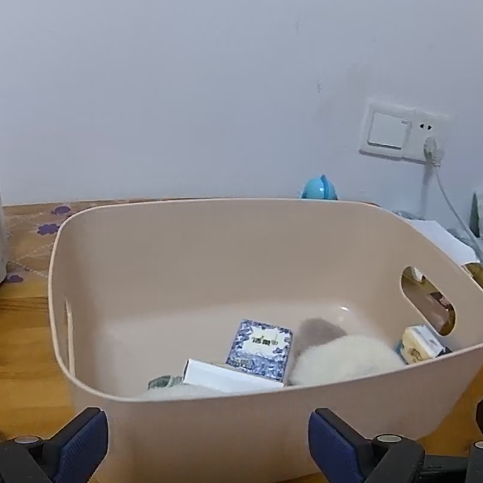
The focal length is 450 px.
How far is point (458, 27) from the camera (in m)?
0.541
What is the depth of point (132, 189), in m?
0.625
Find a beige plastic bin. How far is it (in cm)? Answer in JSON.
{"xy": [152, 285], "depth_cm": 38.8}
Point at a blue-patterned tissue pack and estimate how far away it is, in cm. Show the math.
Position in the image: (262, 347)
Edges: (233, 340), (289, 357)
Size in the image = √((289 - 233)² + (357 - 340)²) = 59 px
Actual size ≈ 4.7 cm
Depth = focal length × actual size / size in the image = 450 × 4.7 / 59 = 35.8 cm
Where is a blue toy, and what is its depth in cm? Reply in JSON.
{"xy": [319, 187], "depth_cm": 58.4}
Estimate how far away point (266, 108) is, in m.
0.589
